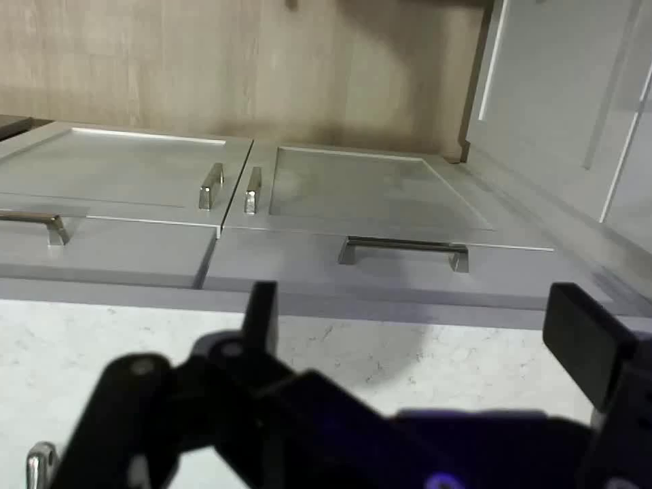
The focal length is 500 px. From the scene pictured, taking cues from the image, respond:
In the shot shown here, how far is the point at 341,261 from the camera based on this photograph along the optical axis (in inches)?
21.18

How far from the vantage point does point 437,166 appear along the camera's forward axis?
3.595 feet

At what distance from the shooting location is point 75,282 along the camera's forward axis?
42.0cm

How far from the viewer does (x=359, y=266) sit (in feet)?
1.79

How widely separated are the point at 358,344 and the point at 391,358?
3.4cm

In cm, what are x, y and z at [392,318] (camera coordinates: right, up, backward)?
(5.5, -6.2, -41.6)

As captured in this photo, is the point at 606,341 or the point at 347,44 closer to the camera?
the point at 606,341

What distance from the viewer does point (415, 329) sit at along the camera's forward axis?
41.8 centimetres

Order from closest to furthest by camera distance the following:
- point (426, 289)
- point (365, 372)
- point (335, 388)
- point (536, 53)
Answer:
point (335, 388) < point (365, 372) < point (426, 289) < point (536, 53)

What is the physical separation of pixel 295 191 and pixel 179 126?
54.1 cm

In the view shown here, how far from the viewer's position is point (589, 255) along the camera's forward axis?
2.185 ft

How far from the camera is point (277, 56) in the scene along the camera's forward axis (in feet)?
3.76

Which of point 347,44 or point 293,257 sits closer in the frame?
point 293,257

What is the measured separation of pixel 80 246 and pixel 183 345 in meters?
0.19

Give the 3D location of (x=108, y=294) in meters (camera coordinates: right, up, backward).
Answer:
(-0.179, -0.041, -0.406)

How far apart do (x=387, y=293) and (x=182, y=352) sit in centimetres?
20.0

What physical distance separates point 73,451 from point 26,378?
1.293 feet

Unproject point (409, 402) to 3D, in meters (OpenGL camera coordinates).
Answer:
(0.074, -0.142, -0.449)

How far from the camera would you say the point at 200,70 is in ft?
3.76

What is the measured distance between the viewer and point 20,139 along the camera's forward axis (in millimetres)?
899

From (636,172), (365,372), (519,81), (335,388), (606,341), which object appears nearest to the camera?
(335,388)

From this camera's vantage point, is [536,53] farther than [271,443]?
Yes

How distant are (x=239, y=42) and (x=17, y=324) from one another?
0.91 metres
